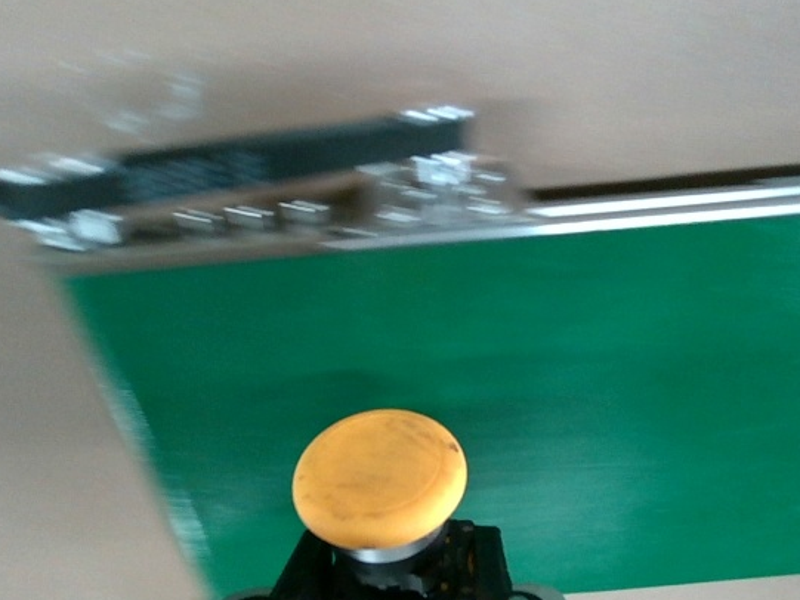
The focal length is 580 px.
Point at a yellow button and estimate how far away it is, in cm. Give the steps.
Pixel: (379, 481)
Endpoints: (293, 479), (466, 479)
Apparent size = 466 - 293 = 173 px
True size ≈ 3.9 cm
Depth = focal length · true size / apparent size = 580 · 3.9 / 173 = 13.1 cm
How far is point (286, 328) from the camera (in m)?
0.165
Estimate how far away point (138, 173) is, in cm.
14.8
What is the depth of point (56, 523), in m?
0.296
